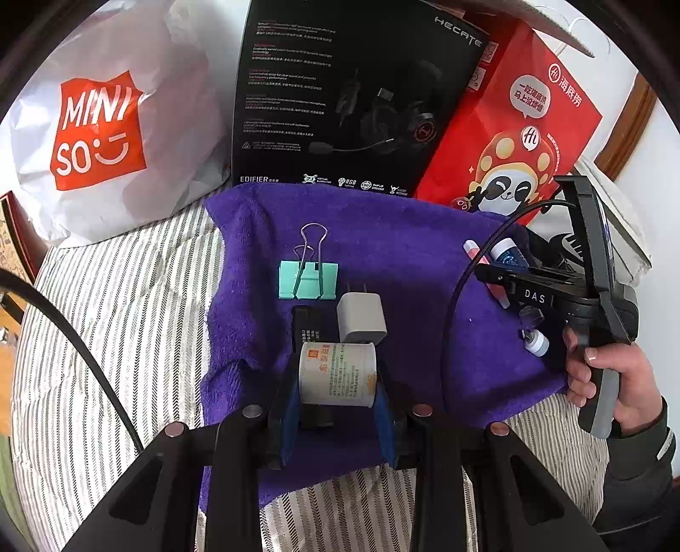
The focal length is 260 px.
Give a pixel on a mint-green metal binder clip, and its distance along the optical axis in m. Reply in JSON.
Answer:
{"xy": [308, 280], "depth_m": 0.184}

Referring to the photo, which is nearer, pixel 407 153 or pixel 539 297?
pixel 539 297

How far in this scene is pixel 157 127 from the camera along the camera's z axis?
0.113 m

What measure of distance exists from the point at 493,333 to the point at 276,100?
28.8 cm

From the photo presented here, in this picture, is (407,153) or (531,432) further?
(407,153)

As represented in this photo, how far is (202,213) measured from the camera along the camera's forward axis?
8.57 inches

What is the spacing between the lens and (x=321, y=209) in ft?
0.720

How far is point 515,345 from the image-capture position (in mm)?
215

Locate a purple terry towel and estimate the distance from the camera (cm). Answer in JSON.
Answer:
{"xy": [383, 229], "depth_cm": 24.4}

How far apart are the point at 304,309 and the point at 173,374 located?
0.330 feet

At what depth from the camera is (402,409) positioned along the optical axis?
7.9cm

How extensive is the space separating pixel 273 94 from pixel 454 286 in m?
0.241

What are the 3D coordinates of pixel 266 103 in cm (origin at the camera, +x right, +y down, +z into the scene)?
(-5.8, -16.1, 17.1)

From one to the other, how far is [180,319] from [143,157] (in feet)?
0.394

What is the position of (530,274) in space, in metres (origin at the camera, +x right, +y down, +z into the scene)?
(0.170, -0.017, 0.182)

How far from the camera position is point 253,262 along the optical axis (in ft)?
0.546

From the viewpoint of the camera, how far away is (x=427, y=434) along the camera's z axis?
0.216 feet

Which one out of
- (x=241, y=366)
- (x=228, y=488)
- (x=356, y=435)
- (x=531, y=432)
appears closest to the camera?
(x=228, y=488)

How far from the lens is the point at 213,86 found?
0.137 m

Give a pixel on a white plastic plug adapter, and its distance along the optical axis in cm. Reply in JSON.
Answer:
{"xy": [361, 319], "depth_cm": 16.2}
